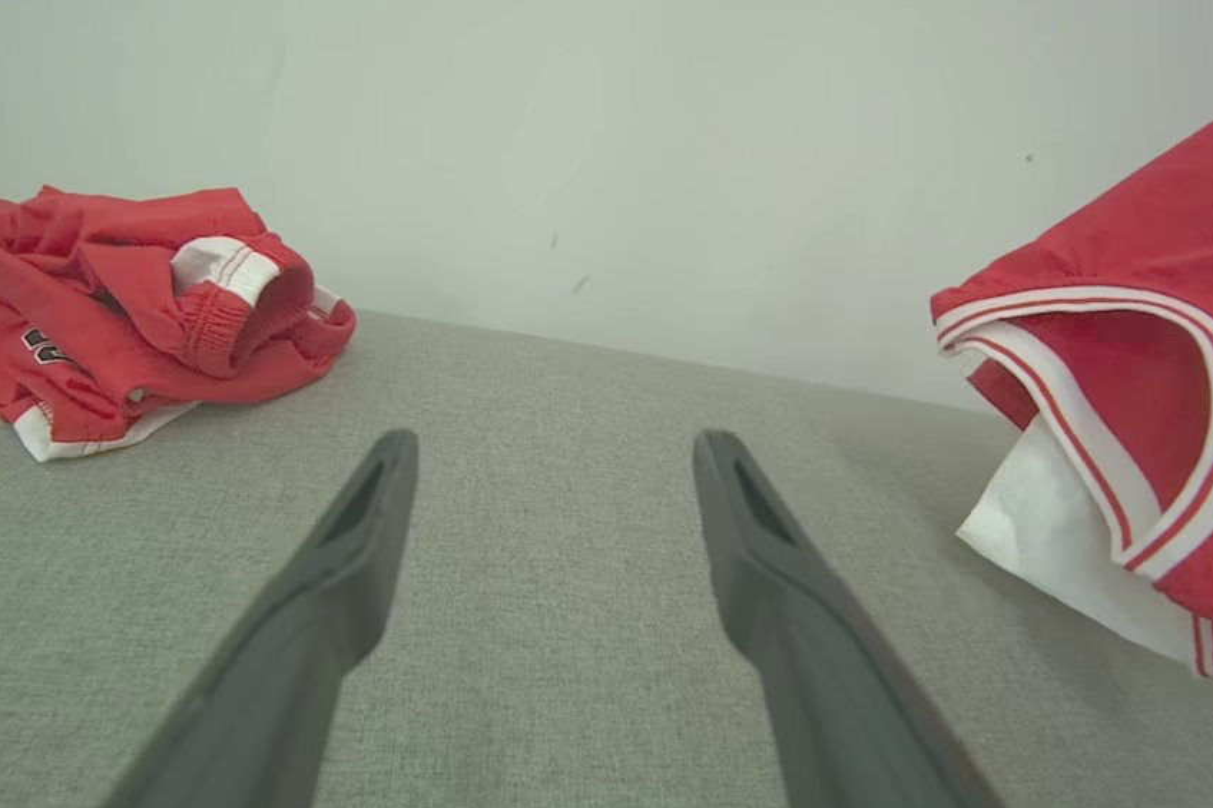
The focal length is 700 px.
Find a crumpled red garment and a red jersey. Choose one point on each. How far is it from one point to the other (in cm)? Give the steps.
Crumpled red garment: pixel (110, 315), depth ≈ 28.0 cm
Red jersey: pixel (1149, 228), depth ≈ 28.7 cm
Difference in the image plane ≈ 43.8 cm
Depth difference = 28.7 − 28.0 = 0.7 cm
Distance = √(difference in the image plane² + depth difference²) = √(43.8² + 0.7²) = 43.8 cm
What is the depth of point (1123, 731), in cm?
26.9
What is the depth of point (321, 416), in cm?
32.9
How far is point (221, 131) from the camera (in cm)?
51.3
